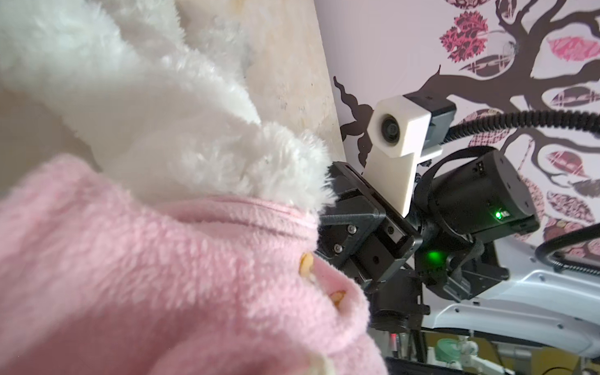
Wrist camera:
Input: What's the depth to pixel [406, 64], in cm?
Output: 67.6 centimetres
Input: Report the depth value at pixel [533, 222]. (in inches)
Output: 10.0 inches
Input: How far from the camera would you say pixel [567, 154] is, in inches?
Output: 23.9 inches
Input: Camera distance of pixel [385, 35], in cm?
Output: 67.8 centimetres
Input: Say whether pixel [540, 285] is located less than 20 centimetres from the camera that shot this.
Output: No
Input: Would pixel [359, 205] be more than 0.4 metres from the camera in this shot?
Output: No
